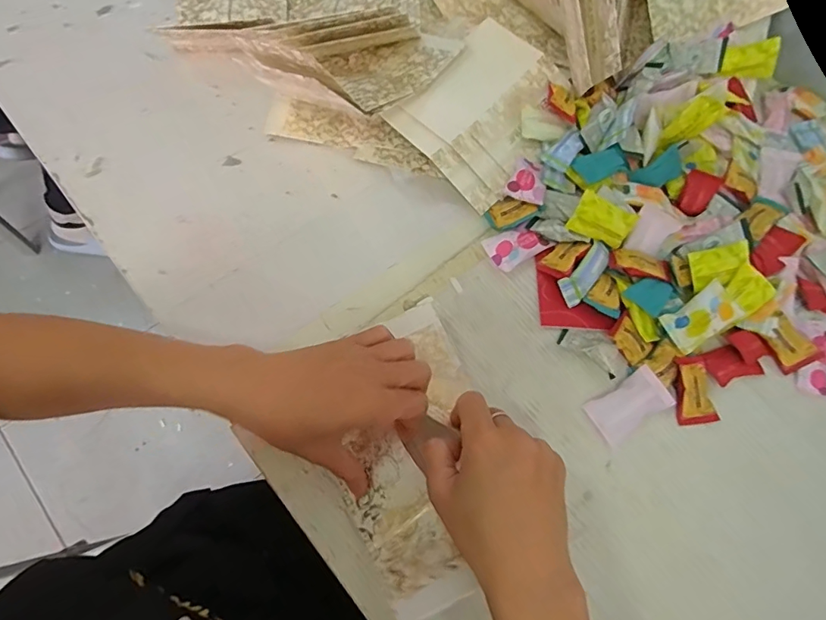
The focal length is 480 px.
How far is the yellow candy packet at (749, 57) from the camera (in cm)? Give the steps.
Edges: (722, 58), (778, 57)
True size ≈ 5.9 cm
Size in pixels = √((778 - 722)² + (58 - 57)²) = 56 px
Distance = focal length · true size / size in pixels = 480 · 5.9 / 56 = 50.6 cm
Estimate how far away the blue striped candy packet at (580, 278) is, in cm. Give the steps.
Edges: (608, 250), (563, 299)
True size ≈ 5.9 cm
Size in pixels = √((608 - 563)² + (299 - 250)²) = 67 px
Distance = focal length · true size / size in pixels = 480 · 5.9 / 67 = 42.3 cm
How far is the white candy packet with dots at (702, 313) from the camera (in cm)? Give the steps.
Edges: (670, 340), (731, 298)
True size ≈ 6.2 cm
Size in pixels = √((731 - 670)² + (340 - 298)²) = 74 px
Distance = focal length · true size / size in pixels = 480 · 6.2 / 74 = 40.2 cm
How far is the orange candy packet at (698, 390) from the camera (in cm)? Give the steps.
Edges: (682, 358), (699, 424)
True size ≈ 5.6 cm
Size in pixels = √((699 - 682)² + (424 - 358)²) = 68 px
Distance = focal length · true size / size in pixels = 480 · 5.6 / 68 = 39.5 cm
